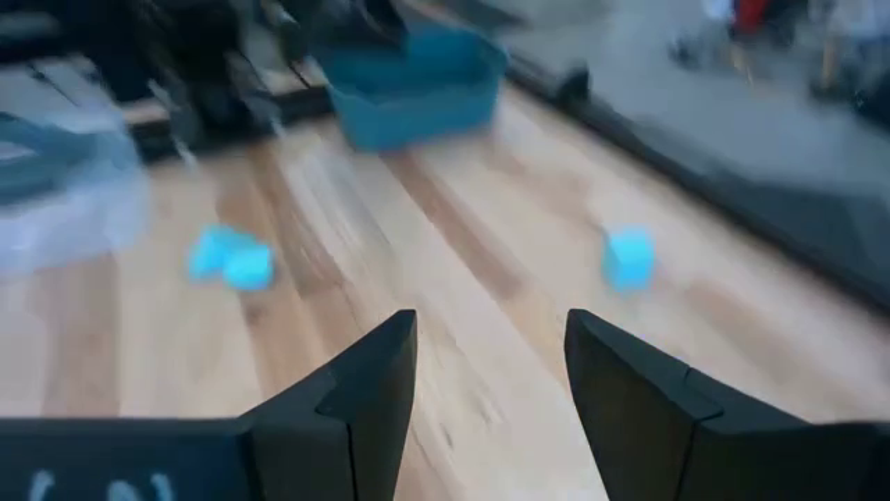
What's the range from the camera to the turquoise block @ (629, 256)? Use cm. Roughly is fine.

34 cm from the camera.

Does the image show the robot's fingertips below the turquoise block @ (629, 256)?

Yes.

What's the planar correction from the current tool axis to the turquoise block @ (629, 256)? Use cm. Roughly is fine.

The gripper should go 12 cm right and 6 cm down.

